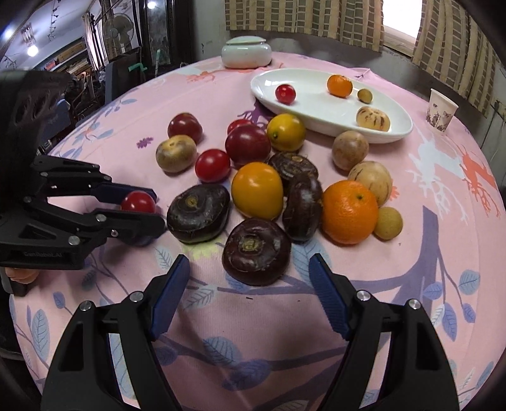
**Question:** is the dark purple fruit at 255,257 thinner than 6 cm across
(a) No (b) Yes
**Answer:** b

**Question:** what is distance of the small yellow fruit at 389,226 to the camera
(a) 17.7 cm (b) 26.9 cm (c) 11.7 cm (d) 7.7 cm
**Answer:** c

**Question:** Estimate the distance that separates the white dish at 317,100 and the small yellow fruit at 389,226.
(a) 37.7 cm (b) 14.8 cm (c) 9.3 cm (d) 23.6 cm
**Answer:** d

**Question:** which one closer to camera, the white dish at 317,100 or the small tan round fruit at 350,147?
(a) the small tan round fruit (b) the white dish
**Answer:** a

